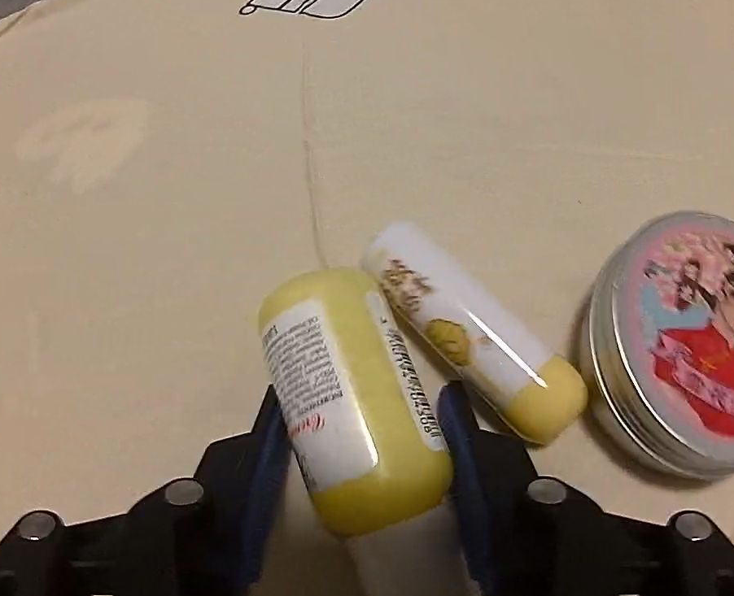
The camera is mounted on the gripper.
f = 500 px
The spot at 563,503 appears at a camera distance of 0.075 metres.
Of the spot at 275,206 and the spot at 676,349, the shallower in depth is the spot at 676,349.
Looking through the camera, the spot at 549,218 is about 0.145 metres away.
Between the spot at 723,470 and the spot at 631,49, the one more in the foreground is the spot at 723,470.
